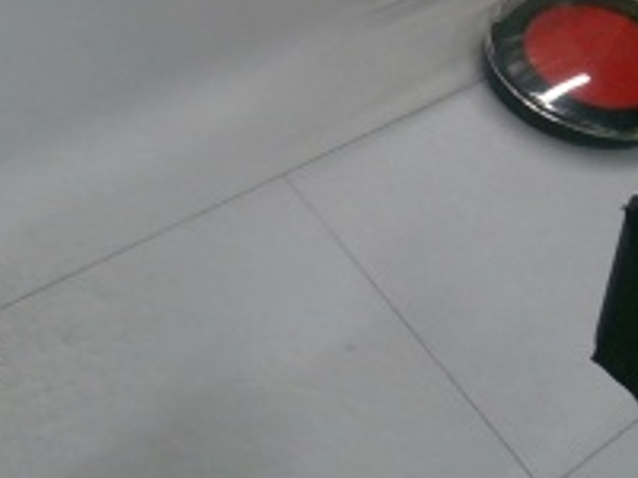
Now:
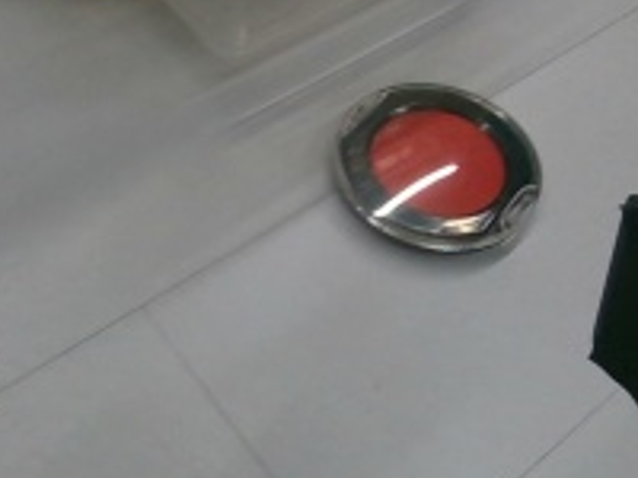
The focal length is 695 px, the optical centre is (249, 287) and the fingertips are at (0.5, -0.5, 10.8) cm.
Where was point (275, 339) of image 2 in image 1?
[428, 215]
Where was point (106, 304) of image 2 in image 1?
[245, 169]
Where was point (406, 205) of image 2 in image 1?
[564, 95]
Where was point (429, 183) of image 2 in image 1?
[588, 75]
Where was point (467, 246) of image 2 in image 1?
[630, 139]
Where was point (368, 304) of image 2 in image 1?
[525, 189]
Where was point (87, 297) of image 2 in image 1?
[225, 162]
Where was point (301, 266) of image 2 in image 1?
[453, 146]
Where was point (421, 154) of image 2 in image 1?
[579, 47]
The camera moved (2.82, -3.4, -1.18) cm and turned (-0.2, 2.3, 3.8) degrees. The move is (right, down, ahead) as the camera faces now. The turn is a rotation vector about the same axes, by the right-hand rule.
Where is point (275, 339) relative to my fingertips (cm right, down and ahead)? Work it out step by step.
Same point in image 1: (428, 215)
Lens distortion: small
Corrected for the turn = (428, 215) rotated by (0.2, -2.3, -3.8) degrees = (393, 203)
Shift in y = 203 - 339 = -136 px
Pixels from centre = 203 - 287 = -84 px
Depth = (focal length × move down - pixels from centre × move ahead) / shift = (695 × (-3.4) - (-84) × (-1.18)) / (-136) = (-2363 - 99.12) / (-136) = -2462.12 / (-136) = 18.1 cm
Right of the camera = (x - centre x) × depth / focal length = (275 - 249) × 18.1 / 695 = 0.7 cm
Down from the camera = (y - centre y) × depth / focal length = (339 - 287) × 18.1 / 695 = 1.4 cm
Offset = (right, down, depth) - fingertips = (0.7, 1.4, 18.1) - (0.5, -0.5, 10.8) = (0.2, 1.9, 7.3) cm
If I closed now, would that point be between the fingertips? no
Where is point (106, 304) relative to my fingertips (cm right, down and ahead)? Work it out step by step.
Same point in image 1: (245, 169)
Lens distortion: small
Corrected for the turn = (245, 169) rotated by (0.2, -2.3, -3.8) degrees = (209, 168)
Shift in y = 168 - 304 = -136 px
Pixels from centre = 168 - 287 = -119 px
Depth = (focal length × move down - pixels from centre × move ahead) / shift = (695 × (-3.4) - (-119) × (-1.18)) / (-136) = (-2363 - 140.42) / (-136) = -2503.42 / (-136) = 18.4 cm
Right of the camera = (x - centre x) × depth / focal length = (106 - 249) × 18.4 / 695 = -3.8 cm
Down from the camera = (y - centre y) × depth / focal length = (304 - 287) × 18.4 / 695 = 0.5 cm
Offset = (right, down, depth) - fingertips = (-3.8, 0.5, 18.4) - (0.5, -0.5, 10.8) = (-4.3, 1.0, 7.6) cm
If I closed now, would that point be between the fingertips? no
